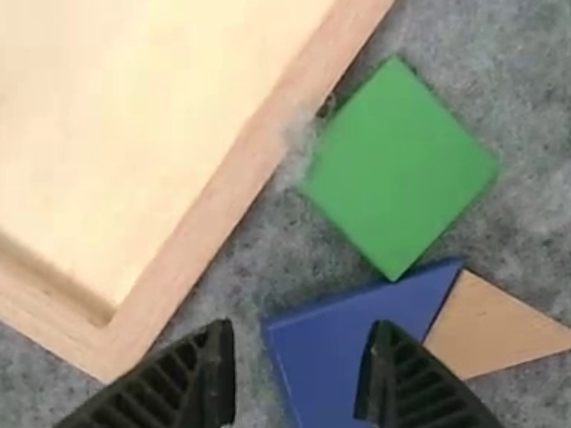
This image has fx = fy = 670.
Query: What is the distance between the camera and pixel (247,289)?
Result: approximately 15.5 cm
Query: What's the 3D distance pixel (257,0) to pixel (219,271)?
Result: approximately 6.1 cm
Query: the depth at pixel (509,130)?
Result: approximately 15.8 cm
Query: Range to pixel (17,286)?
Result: approximately 14.0 cm
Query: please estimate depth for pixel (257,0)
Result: approximately 15.1 cm
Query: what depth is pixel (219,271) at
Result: approximately 15.4 cm
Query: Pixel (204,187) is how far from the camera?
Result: approximately 14.9 cm
